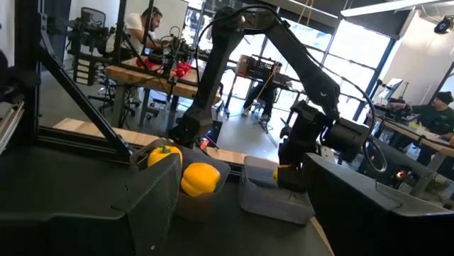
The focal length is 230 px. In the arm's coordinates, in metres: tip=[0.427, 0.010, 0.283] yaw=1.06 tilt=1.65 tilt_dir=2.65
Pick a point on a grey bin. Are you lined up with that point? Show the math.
Grey bin: pixel (267, 200)
Where the gripper would land if it went straight down: below the picture
Offset right in the picture ~ 0.152 m
Offset up in the picture ~ 0.355 m
Picture right, in the arm's axes = (cos(yaw), sin(yaw)) = (cos(1.06), sin(1.06)) = (0.489, 0.872)
Picture up, in the arm's axes = (-sin(yaw), cos(yaw)) = (-0.872, 0.489)
Move = offset right * picture right + offset up * picture up = 0.152 * (0.489, 0.872) + 0.355 * (-0.872, 0.489) = (-0.235, 0.306) m
Goal = tip + move = (0.427, 0.010) + (-0.235, 0.306) = (0.192, 0.316) m
Length of the move = sqrt((-0.235)**2 + 0.306**2) = 0.386 m
Lined up (within 0.02 m)? 0.386 >= 0.02, so no
